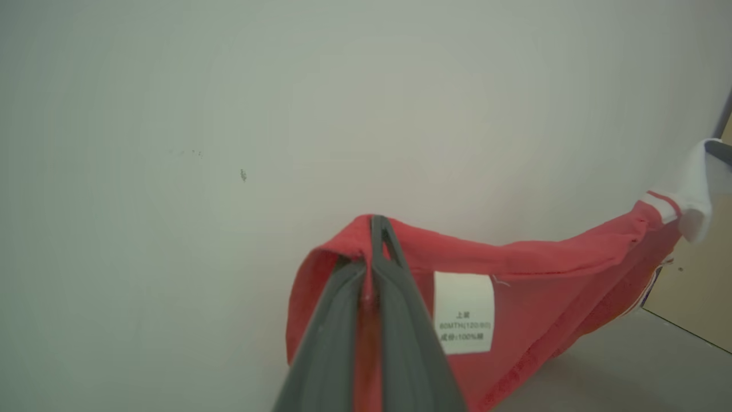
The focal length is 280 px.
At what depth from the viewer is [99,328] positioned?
0.648ft

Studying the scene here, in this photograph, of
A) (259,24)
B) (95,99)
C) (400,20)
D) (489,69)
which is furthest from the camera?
(489,69)

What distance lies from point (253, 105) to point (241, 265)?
5.18 inches

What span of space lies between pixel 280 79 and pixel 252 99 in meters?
0.027

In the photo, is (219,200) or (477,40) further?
(477,40)

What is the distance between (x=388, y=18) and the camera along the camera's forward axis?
0.230 m

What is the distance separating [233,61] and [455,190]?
25.6 cm

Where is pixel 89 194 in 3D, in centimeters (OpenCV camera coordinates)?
(-18.4, -1.6, 17.3)

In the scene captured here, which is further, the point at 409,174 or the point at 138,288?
the point at 409,174

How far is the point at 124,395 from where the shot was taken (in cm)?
22.0

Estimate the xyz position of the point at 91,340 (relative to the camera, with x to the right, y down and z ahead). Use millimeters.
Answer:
(-210, 92, 197)

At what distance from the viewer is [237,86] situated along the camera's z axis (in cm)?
19.6

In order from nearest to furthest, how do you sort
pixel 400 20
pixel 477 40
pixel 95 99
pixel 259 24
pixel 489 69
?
pixel 95 99 < pixel 259 24 < pixel 400 20 < pixel 477 40 < pixel 489 69

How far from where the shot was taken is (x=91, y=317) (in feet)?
0.634

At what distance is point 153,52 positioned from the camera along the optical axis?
6.63 inches

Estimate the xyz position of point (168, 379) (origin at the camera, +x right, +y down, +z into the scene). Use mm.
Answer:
(-176, 141, 234)

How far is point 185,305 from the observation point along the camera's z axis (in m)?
0.223

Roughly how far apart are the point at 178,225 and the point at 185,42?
0.418 feet

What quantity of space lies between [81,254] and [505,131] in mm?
459

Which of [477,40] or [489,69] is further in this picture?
[489,69]

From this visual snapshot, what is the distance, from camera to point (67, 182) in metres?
0.166

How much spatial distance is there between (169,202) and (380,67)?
20.3 centimetres

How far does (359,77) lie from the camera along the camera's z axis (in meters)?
0.236
